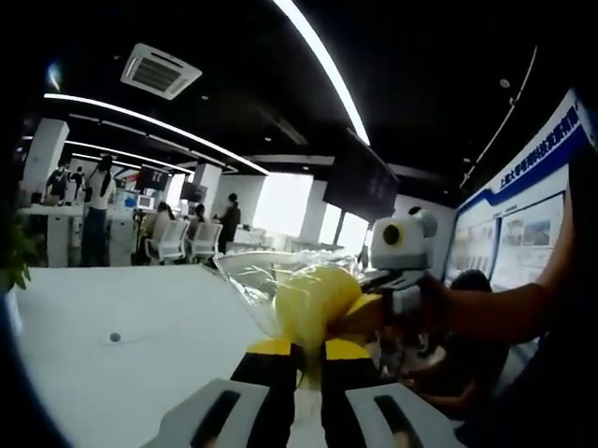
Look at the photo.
the point at <391, 313> range from camera (centimetres) = 17.3
the point at <193, 175> range from camera (centimetres) = 509.3
the soft yellow block at <313, 303> range from camera (centimetres) = 11.3
the point at <169, 184> range from camera (centimetres) = 479.1
the point at <302, 356> range from camera (centimetres) = 10.4
the point at <141, 253> range from camera (centimetres) = 201.2
